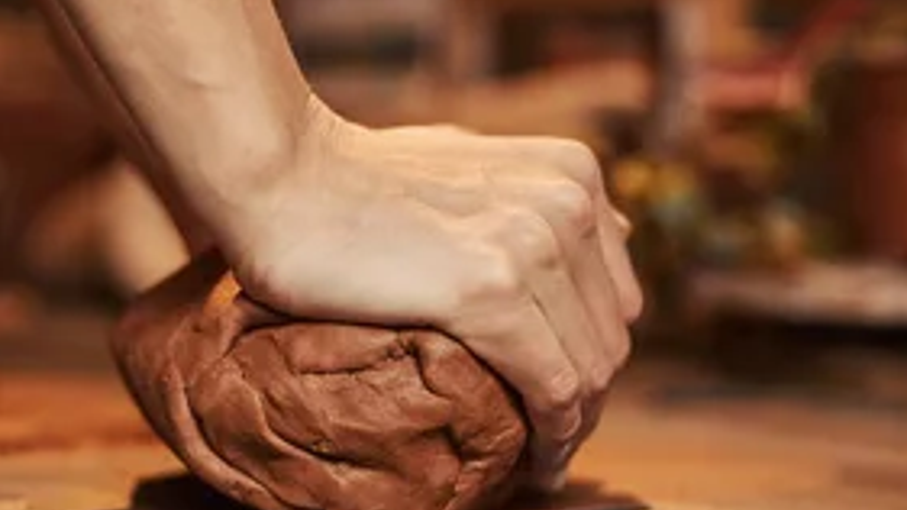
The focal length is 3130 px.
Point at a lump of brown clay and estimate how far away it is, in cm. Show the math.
Position in the image: (321, 411)
Edges: (114, 340), (518, 476)
Size in the image = √((518 - 114)² + (476 - 340)²) = 426 px
Actual size ≈ 14.5 cm
Depth = focal length · actual size / size in the image = 3130 · 14.5 / 426 = 106.5 cm
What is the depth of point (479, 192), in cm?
107.6
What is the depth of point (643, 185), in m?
1.570
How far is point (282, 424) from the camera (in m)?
1.061
